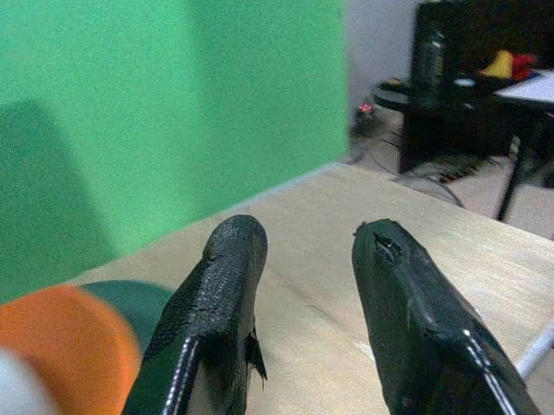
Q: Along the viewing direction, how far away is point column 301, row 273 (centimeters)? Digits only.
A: 35.7
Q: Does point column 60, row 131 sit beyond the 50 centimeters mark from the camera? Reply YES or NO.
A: NO
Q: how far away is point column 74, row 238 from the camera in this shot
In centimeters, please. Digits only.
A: 39.0
